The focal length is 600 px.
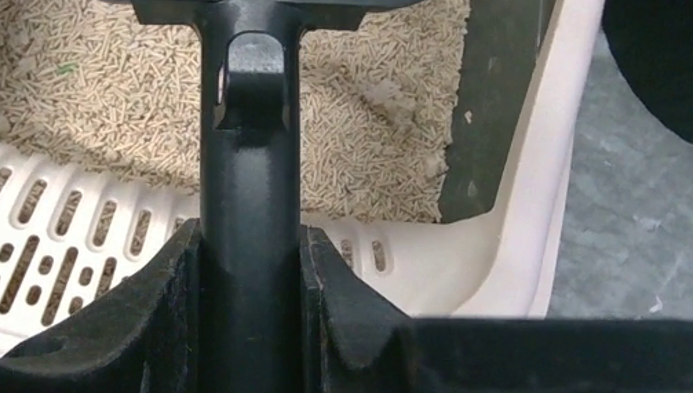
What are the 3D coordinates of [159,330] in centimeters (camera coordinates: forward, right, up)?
(8.6, -2.7, -1.9)

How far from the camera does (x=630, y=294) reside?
0.34m

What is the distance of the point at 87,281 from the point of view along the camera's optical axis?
0.608 feet

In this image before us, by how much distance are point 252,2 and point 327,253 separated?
0.187 feet

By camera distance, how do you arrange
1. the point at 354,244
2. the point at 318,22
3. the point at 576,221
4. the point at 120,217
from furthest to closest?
1. the point at 576,221
2. the point at 354,244
3. the point at 120,217
4. the point at 318,22

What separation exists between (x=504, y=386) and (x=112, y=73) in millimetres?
249

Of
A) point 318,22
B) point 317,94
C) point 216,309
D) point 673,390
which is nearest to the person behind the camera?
point 673,390

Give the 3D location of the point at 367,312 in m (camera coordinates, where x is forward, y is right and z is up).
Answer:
(0.093, 0.003, -0.017)

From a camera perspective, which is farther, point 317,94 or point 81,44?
point 317,94

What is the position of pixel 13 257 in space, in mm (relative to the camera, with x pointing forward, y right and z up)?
(175, -103, -19)

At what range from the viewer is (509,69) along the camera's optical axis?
0.889 ft

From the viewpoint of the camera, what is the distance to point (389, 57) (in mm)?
293

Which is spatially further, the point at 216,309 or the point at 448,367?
the point at 216,309

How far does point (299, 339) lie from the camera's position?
12.3 centimetres

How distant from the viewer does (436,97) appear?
0.969 feet

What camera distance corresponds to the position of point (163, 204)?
202 millimetres

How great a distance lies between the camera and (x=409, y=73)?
292 mm

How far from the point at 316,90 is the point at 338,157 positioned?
0.110 ft

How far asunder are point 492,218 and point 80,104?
174 millimetres

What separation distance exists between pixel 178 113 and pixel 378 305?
0.613 feet

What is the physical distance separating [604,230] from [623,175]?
34 millimetres

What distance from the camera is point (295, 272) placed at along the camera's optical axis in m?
0.13
